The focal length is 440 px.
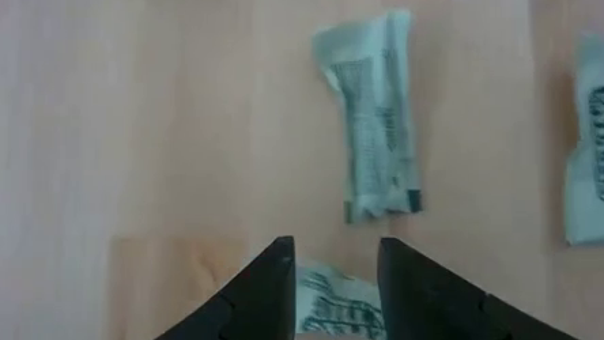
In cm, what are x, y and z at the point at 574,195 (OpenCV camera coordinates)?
(7.9, 0.7, 12.8)

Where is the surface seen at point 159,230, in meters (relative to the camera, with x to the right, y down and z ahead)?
(-0.044, 0.019, 0.135)

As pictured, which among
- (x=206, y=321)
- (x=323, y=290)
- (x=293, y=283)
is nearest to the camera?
(x=206, y=321)

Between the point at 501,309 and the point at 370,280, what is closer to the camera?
the point at 501,309

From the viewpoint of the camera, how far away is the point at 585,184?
127 mm

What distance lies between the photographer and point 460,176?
0.437 ft

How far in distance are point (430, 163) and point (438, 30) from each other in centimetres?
4.2

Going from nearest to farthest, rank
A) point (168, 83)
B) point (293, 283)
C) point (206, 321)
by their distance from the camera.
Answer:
point (206, 321)
point (293, 283)
point (168, 83)

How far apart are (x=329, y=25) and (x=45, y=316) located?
0.127m

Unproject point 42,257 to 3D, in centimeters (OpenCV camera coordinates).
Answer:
(-8.1, 2.8, 13.6)

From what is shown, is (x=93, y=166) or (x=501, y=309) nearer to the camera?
(x=501, y=309)

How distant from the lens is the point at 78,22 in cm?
14.5

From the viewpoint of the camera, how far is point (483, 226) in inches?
5.16

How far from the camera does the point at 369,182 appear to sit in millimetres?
130

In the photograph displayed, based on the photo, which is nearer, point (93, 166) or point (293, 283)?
point (293, 283)

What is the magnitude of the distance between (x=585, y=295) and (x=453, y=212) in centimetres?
4.4

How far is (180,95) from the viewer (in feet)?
0.460

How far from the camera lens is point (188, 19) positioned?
5.64 inches

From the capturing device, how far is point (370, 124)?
132 mm

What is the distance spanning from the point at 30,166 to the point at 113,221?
0.033 metres

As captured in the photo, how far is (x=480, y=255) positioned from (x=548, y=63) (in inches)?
2.47

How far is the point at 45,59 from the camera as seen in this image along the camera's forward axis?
0.472ft
